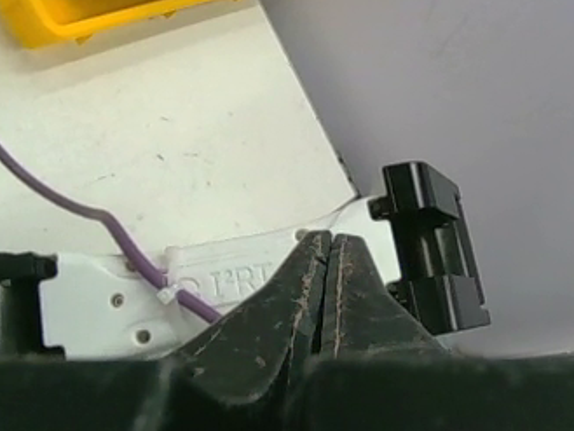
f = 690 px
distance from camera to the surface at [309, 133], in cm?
Estimated at 91.1cm.
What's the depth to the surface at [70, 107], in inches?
Depth: 26.3in.
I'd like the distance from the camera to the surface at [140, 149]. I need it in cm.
The surface at [140, 149] sits about 71.5cm away.
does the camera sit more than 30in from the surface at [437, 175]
Nope
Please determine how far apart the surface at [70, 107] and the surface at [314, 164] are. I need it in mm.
It comes to 336mm.
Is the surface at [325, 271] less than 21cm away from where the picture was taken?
Yep
